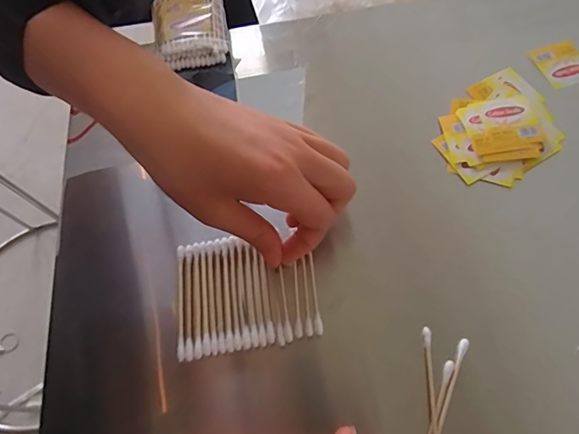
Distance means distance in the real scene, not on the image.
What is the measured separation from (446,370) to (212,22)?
32.2 centimetres

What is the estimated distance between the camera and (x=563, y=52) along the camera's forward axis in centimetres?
33.1

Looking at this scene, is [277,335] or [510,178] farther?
[510,178]

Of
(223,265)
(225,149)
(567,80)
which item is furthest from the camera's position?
(567,80)

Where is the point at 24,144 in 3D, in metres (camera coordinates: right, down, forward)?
(-0.542, -0.149, 0.908)

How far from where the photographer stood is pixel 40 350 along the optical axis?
0.767 m

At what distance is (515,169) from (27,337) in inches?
32.00

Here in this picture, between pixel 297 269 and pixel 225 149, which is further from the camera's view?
pixel 297 269

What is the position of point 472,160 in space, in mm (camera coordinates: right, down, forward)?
(128, -40, 297)

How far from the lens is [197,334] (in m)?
0.267

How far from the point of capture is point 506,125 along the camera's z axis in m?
0.303

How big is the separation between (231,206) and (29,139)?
2.802ft

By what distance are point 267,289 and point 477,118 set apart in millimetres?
194

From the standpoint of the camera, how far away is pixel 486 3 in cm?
35.5

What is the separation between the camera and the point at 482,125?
0.306 m

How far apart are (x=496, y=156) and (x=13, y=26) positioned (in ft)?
0.972

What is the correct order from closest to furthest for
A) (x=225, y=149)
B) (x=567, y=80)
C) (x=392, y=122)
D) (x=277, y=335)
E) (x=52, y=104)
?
(x=225, y=149)
(x=277, y=335)
(x=567, y=80)
(x=392, y=122)
(x=52, y=104)

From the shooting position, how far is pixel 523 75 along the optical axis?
0.327 m

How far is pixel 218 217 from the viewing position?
245 millimetres

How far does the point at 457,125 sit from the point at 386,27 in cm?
11.9

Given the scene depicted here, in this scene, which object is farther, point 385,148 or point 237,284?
point 385,148

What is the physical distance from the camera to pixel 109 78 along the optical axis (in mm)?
216

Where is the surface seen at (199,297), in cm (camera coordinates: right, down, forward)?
(-5.7, 5.1, 27.9)
